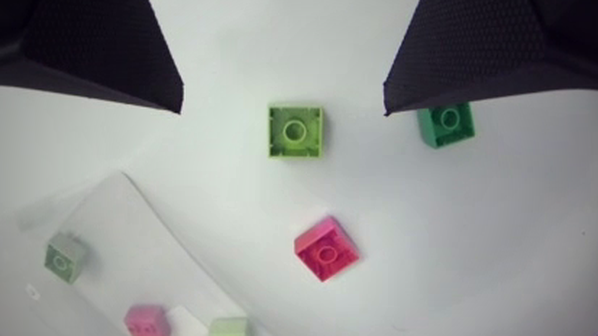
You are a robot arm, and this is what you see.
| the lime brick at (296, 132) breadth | 32 millimeters. |
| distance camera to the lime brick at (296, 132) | 195 millimeters. |
